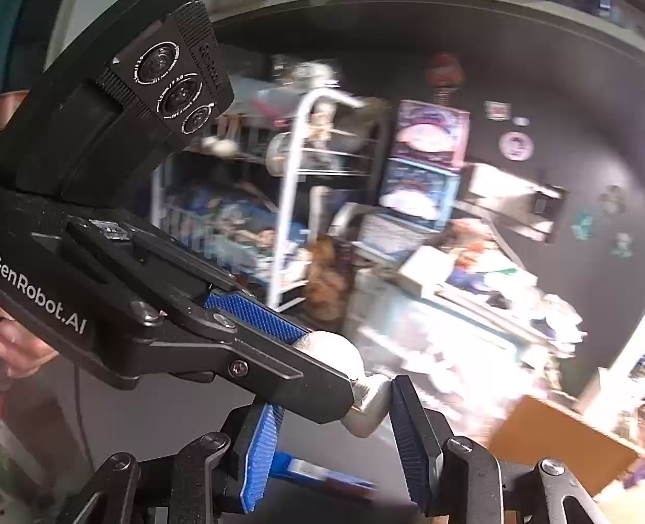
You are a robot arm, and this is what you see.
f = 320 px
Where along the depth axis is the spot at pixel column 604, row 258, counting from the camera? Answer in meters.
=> The camera is separated from the spot at pixel column 604, row 258 by 0.380 m.
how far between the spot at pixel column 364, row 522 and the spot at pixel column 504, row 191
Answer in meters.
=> The actual distance between the spot at pixel column 364, row 522 and the spot at pixel column 504, row 191 is close to 0.530 m.
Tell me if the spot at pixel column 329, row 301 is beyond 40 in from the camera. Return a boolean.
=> False
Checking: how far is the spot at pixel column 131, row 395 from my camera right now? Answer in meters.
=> The distance from the camera to the spot at pixel column 131, row 395 is 0.322 m.
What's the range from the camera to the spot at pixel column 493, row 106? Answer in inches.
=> The spot at pixel column 493, row 106 is at a depth of 17.7 in.
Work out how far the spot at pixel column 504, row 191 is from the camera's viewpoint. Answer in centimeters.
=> The range from the camera to the spot at pixel column 504, row 191 is 48.6 cm.
